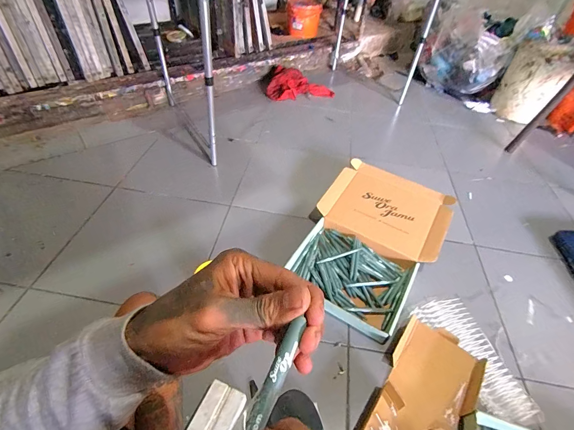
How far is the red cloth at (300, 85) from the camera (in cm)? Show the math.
Endpoints: (265, 95), (333, 91)
True size ≈ 36.0 cm
Apparent size = √((333 − 265)² + (95 − 91)²) = 68 px
Focal length ≈ 310 px
Depth = focal length × true size ÷ apparent size = 310 × 36.0 ÷ 68 = 164.1 cm
